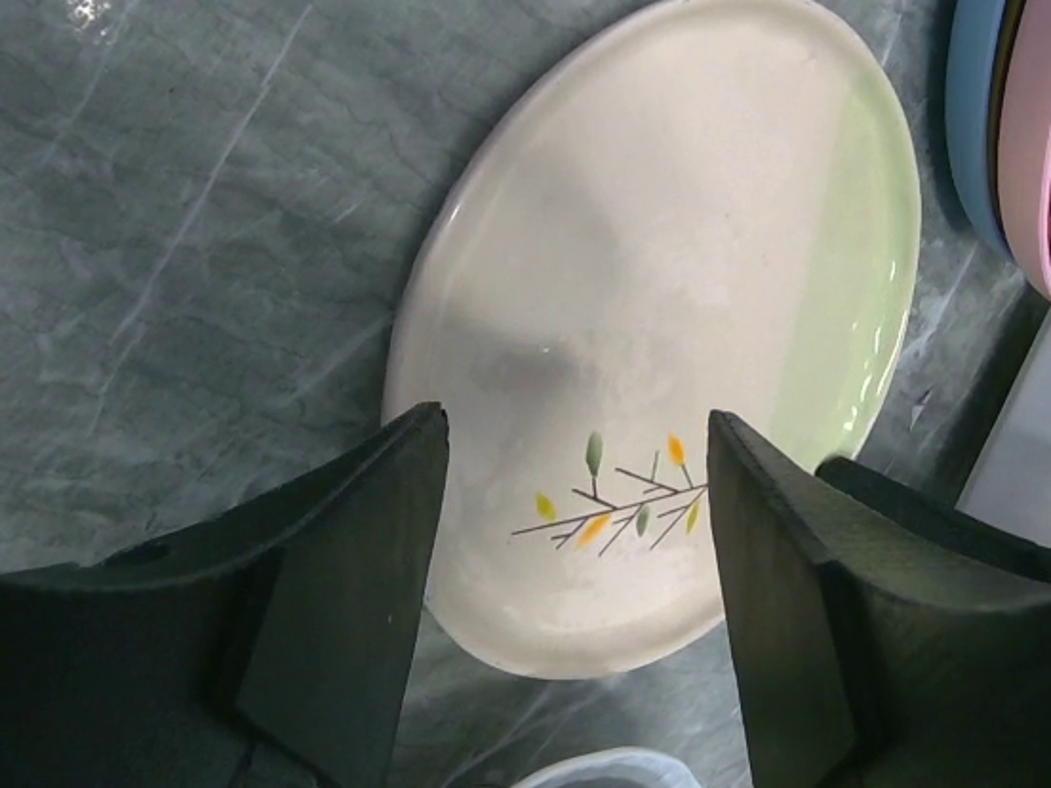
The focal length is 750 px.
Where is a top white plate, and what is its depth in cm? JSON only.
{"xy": [678, 236], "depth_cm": 20.9}
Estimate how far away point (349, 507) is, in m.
0.094
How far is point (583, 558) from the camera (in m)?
0.225
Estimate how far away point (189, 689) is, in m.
0.060
